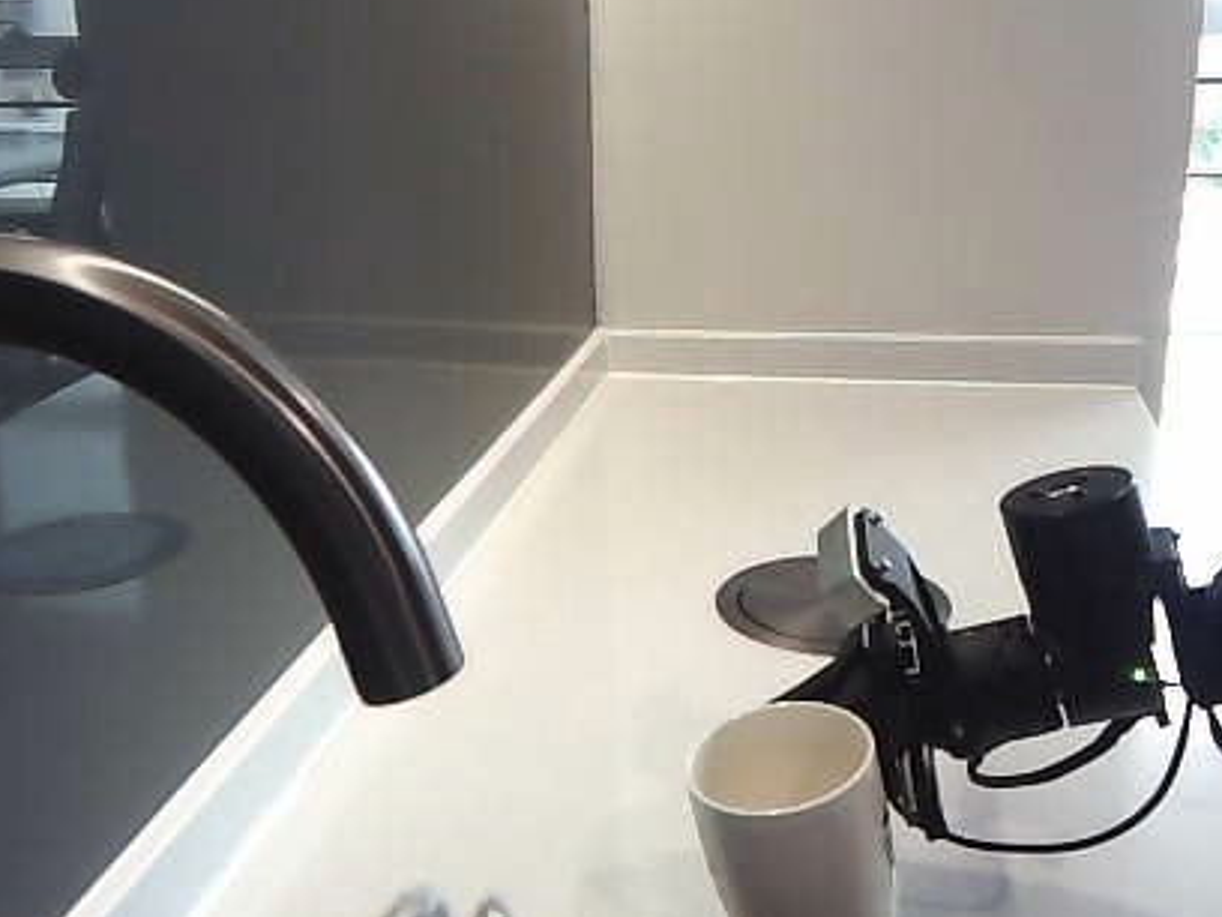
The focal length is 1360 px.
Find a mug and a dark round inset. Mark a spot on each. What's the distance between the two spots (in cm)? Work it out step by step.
Mug: at (783, 780), depth ~ 66.4 cm
Dark round inset: at (91, 549), depth ~ 65.3 cm
Offset across the image ~ 35.2 cm
Depth offset = 66.4 - 65.3 = 1.1 cm
Distance = sqrt(offset across the image**2 + depth offset**2) = sqrt(35.2**2 + 1.1**2) = 35.2 cm
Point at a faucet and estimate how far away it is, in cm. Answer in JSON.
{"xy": [64, 301], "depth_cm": 28.7}
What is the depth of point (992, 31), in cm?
145.6
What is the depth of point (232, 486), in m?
0.780
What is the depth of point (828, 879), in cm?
61.6
